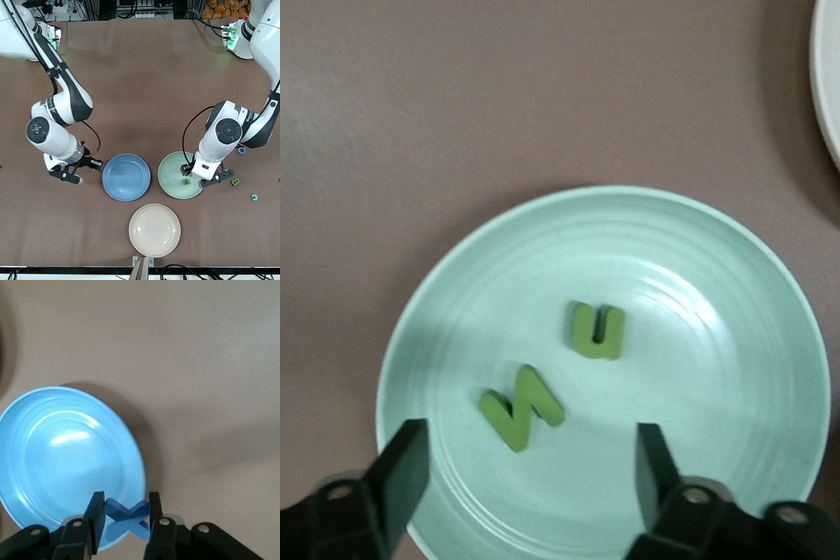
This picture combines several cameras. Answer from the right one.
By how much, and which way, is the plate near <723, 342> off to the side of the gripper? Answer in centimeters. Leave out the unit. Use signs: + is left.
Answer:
-8.7
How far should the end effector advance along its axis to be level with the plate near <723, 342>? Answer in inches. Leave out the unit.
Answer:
2.8
